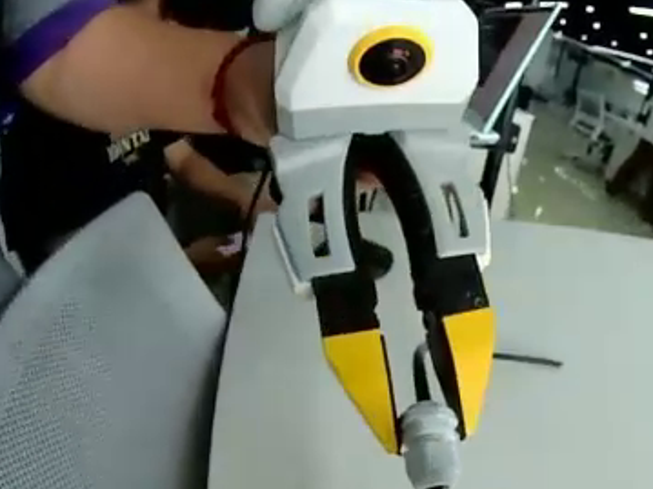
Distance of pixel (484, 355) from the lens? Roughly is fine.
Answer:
133 millimetres
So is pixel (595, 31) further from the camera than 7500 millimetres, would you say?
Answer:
No
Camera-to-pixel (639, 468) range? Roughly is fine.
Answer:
219 millimetres
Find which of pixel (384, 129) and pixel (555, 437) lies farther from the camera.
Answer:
Pixel (555, 437)
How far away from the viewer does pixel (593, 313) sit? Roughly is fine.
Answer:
411 millimetres
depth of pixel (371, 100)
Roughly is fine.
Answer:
132 millimetres
